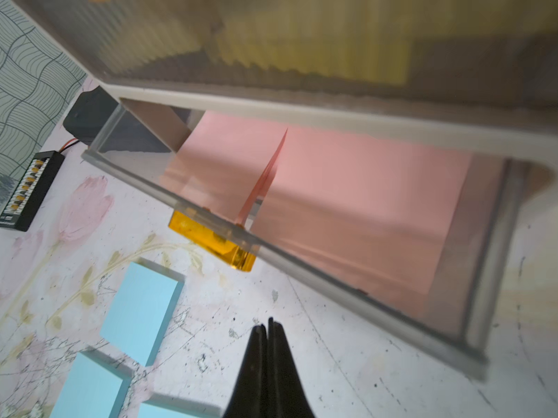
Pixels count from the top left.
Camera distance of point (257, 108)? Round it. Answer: 8cm.
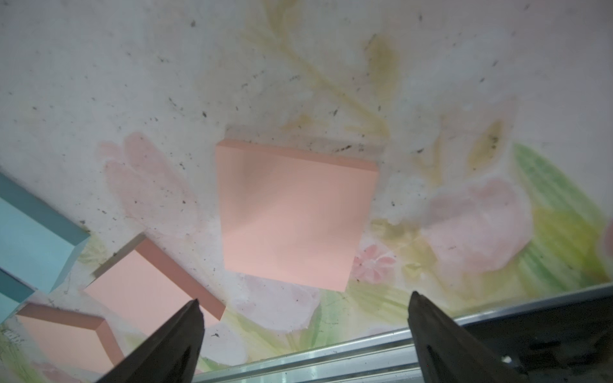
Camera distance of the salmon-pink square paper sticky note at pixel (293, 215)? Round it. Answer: 11cm.
